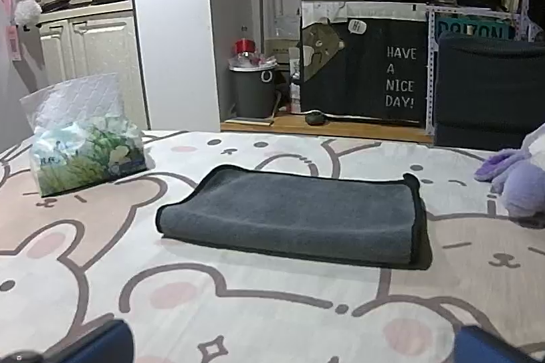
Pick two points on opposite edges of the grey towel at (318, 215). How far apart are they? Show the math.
True span ≈ 30.7 cm
Edges: (161, 208), (424, 221)
Apparent span = sqrt((424 - 161)^2 + (221 - 208)^2) = 263 px
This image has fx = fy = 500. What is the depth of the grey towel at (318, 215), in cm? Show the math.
Depth = focal length * true span / apparent span = 500 * 30.7 / 263 = 58.4 cm
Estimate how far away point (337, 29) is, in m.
2.229
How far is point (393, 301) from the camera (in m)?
0.464
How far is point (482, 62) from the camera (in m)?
1.252
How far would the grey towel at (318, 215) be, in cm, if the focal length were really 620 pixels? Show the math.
Depth = focal length * true span / apparent span = 620 * 30.7 / 263 = 72.4 cm
